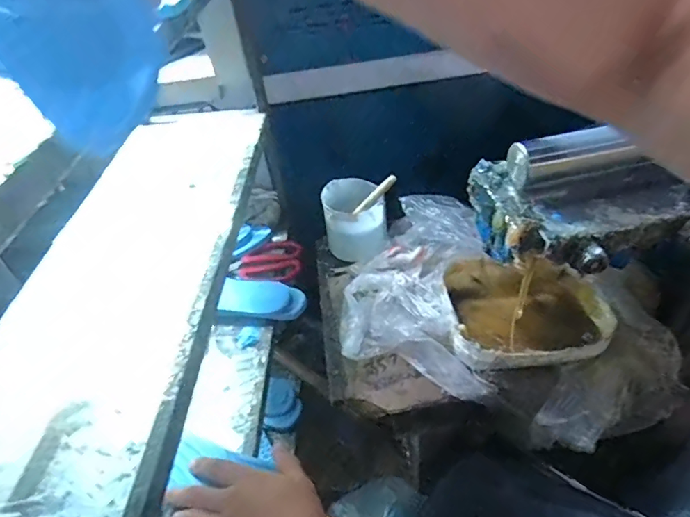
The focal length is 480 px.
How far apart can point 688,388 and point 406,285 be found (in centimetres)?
32.4

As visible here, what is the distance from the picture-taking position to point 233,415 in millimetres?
558

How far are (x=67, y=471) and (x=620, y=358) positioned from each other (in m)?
0.525

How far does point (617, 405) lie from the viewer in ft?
1.739

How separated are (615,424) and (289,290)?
42.8 centimetres

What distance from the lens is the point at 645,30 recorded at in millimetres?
224

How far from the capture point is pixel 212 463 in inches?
18.47

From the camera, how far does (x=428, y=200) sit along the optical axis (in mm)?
676

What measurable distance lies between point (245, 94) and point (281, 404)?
1.603 feet

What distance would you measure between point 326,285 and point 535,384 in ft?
0.966

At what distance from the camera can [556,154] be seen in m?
0.419

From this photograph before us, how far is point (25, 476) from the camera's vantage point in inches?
12.91

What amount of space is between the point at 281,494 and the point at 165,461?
13.5 cm

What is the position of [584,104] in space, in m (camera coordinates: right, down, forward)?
(0.140, -0.090, 0.277)

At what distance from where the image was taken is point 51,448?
1.117 feet

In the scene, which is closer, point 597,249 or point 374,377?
point 597,249

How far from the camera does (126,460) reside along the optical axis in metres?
0.320

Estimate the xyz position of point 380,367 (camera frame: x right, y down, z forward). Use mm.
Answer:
(49, 152, 662)

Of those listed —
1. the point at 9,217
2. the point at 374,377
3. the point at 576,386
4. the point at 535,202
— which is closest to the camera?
the point at 9,217

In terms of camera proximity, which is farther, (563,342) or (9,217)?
(563,342)

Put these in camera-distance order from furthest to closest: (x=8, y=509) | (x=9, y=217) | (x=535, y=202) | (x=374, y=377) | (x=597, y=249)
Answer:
(x=374, y=377)
(x=535, y=202)
(x=597, y=249)
(x=8, y=509)
(x=9, y=217)

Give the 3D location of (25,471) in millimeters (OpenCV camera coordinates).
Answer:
(-222, 148, 331)
